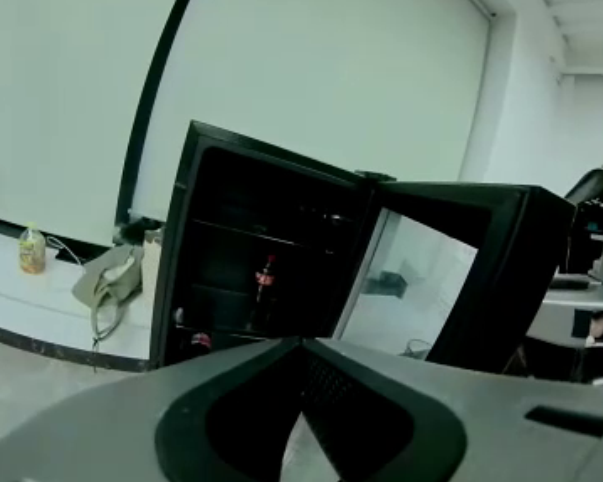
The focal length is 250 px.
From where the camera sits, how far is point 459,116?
1.295 metres

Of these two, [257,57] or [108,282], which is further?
[257,57]

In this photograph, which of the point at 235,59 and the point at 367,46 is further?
the point at 367,46

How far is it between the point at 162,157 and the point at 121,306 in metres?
0.595

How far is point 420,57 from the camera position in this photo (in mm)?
1089

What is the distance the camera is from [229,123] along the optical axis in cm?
94.7

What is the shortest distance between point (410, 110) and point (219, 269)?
1.214 m

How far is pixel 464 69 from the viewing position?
1.195 metres

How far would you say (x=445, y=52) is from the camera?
44.13 inches

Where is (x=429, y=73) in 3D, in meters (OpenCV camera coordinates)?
(0.709, -0.913, 1.135)

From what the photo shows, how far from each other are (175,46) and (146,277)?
91.1 cm

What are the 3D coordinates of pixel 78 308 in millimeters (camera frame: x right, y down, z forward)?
(-801, 260, 737)

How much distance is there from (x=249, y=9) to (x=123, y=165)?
81.6cm

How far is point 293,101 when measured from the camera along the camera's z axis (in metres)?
0.993

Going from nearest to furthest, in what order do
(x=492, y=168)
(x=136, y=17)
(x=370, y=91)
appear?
(x=136, y=17) → (x=370, y=91) → (x=492, y=168)

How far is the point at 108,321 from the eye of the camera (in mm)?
777

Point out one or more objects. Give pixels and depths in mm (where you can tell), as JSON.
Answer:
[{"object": "door", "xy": [450, 279]}, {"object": "fridge", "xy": [246, 272], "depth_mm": 781}]

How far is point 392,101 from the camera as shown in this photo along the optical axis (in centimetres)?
113.0
